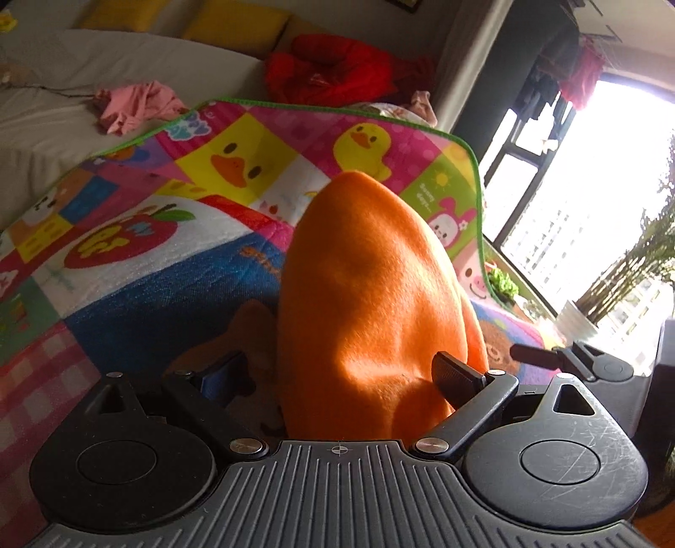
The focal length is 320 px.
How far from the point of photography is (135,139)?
0.541 meters

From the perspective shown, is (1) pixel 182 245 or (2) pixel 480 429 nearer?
(2) pixel 480 429

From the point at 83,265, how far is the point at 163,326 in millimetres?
111

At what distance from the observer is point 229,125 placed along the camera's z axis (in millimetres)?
603

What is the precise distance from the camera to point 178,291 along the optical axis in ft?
0.653

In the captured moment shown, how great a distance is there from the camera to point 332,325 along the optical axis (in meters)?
0.124

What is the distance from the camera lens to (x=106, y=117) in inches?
21.46

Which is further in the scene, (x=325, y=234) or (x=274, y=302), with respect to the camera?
(x=274, y=302)

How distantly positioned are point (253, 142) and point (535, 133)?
294.1cm

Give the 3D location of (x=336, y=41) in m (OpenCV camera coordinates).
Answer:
(-0.004, -0.804, 0.849)

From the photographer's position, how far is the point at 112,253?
212 millimetres

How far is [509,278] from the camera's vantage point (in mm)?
2366

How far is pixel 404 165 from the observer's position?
55.0cm

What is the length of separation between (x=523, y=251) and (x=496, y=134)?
179.3cm

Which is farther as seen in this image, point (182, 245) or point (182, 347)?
point (182, 245)

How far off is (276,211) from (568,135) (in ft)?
9.542

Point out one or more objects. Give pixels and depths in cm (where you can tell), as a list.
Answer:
- bright window (599, 189)
- white sofa (127, 63): 77.0 cm
- orange fleece garment (371, 286): 13.4 cm
- pink garment (134, 106): 61.7 cm
- colourful play mat (139, 269): 20.1 cm
- red jacket (333, 67): 86.7 cm

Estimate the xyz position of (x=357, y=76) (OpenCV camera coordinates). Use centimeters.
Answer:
(6.2, -62.6, 83.6)
